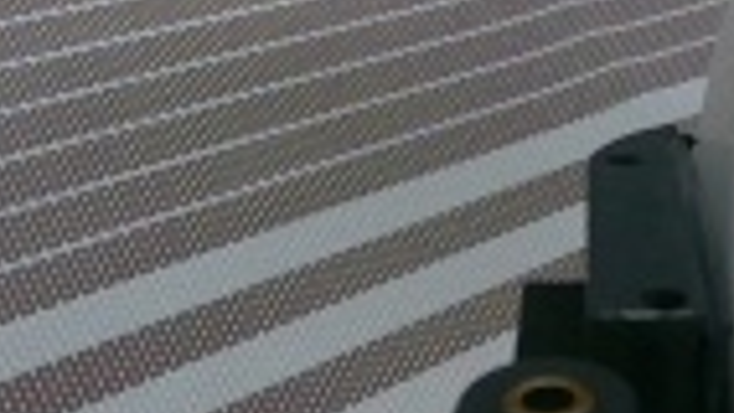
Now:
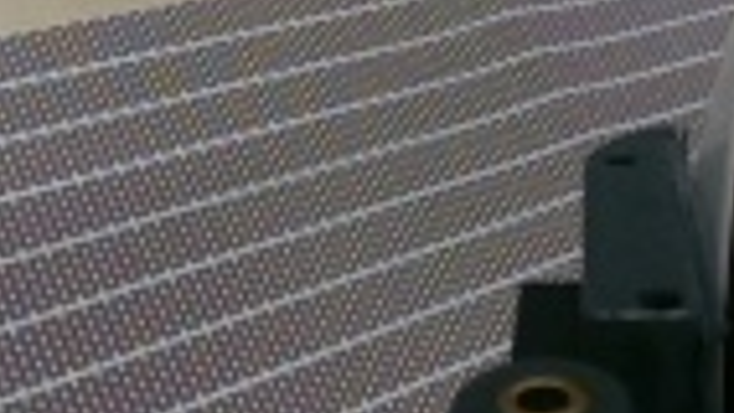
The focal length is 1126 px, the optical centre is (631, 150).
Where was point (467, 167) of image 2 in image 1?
out of view
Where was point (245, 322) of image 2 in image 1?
out of view
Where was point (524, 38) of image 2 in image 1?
out of view
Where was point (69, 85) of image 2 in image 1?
out of view
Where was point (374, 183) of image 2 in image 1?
out of view
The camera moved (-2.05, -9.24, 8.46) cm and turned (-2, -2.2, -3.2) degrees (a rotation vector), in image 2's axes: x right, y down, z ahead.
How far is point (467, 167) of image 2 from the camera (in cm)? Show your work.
Match in image 1: out of view, so can't triangulate
Estimated depth ≈ 25.3 cm
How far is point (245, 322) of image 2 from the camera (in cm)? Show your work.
Match in image 1: out of view, so can't triangulate
Estimated depth ≈ 21.3 cm
